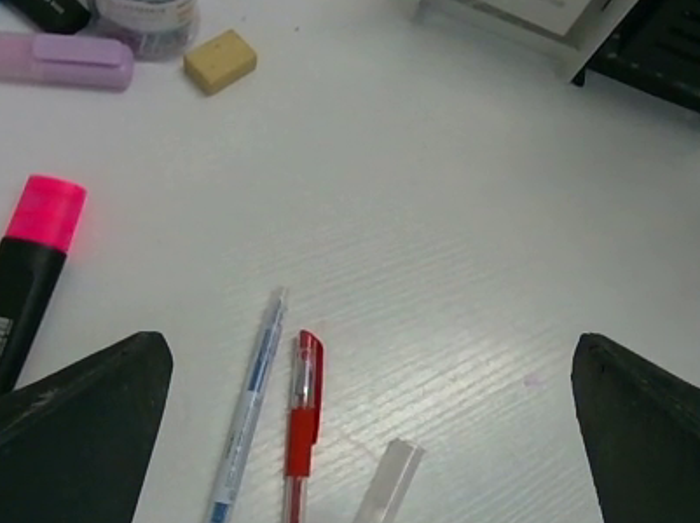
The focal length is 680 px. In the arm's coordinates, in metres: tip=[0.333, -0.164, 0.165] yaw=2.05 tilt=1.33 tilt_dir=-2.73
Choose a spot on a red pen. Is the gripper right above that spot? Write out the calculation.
Red pen: at (306, 403)
Where the gripper would land: (284, 465)
Error right in the image ≈ 0.008 m
Error up in the image ≈ 0.027 m
Image right, in the arm's axes = (cos(yaw), sin(yaw)) = (cos(2.05), sin(2.05)) = (-0.461, 0.887)
Image up, in the arm's axes = (-sin(yaw), cos(yaw)) = (-0.887, -0.461)
Move = error right · image right + error up · image up = 0.008 · (-0.461, 0.887) + 0.027 · (-0.887, -0.461) = (-0.028, -0.005) m
Goal = tip + move = (0.333, -0.164) + (-0.028, -0.005) = (0.305, -0.169) m
Distance to move = √((-0.028)² + (-0.005)²) = 0.028 m
Lined up (within 0.02 m)? 0.028 ≥ 0.02, so no
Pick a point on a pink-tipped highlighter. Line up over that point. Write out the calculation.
Pink-tipped highlighter: at (27, 267)
Where the gripper would land: (284, 465)
Error right in the image ≈ -0.116 m
Error up in the image ≈ 0.075 m
Image right, in the arm's axes = (cos(yaw), sin(yaw)) = (cos(2.05), sin(2.05)) = (-0.461, 0.887)
Image up, in the arm's axes = (-sin(yaw), cos(yaw)) = (-0.887, -0.461)
Move = error right · image right + error up · image up = -0.116 · (-0.461, 0.887) + 0.075 · (-0.887, -0.461) = (-0.013, -0.137) m
Goal = tip + move = (0.333, -0.164) + (-0.013, -0.137) = (0.320, -0.301) m
Distance to move = √((-0.013)² + (-0.137)²) = 0.138 m
Already lined up (within 0.02 m)? 0.138 ≥ 0.02, so no
